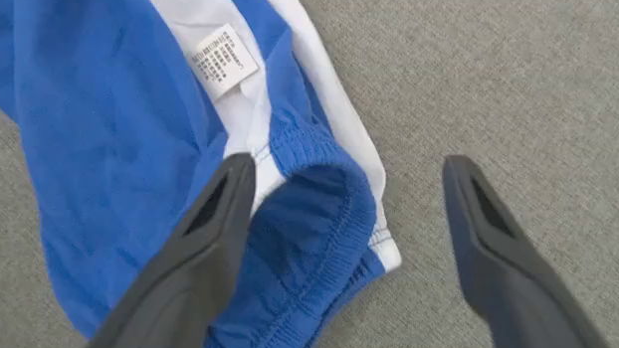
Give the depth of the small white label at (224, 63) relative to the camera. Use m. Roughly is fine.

0.22

